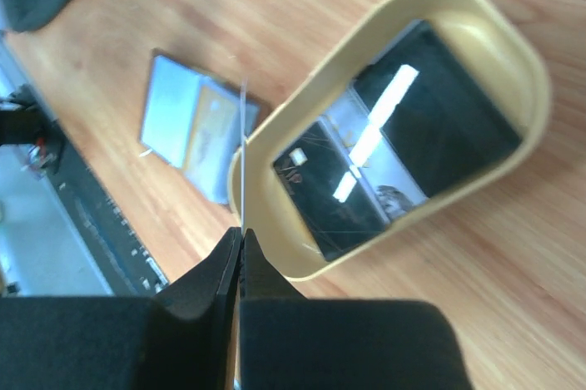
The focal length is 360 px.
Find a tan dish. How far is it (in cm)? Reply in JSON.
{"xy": [495, 53], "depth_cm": 17.5}
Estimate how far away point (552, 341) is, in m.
0.181
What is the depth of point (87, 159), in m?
0.525
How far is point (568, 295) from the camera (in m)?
0.174
